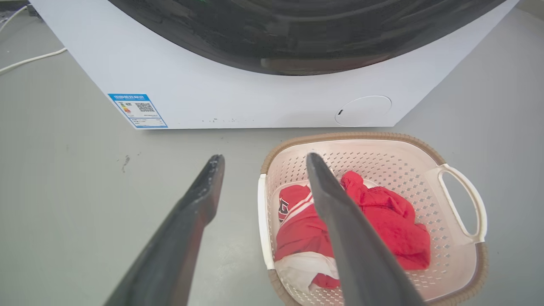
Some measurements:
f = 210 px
Find how much deeper the surface at <444, 123> is than the red garment seen at <297, 231> in this image. Use centimeters. Tell me briefly.
Around 21.1 centimeters, I think.

Less than 30 centimeters from the camera: is that where the blue-edged sticker seen at <137, 111> is? (yes/no)
no

Distance to the washer seen at <255, 93> exceeds distance to the laundry basket seen at <348, 137> by how much, in centimeters? Tell me briefly.
Looks like 5.1 centimeters.

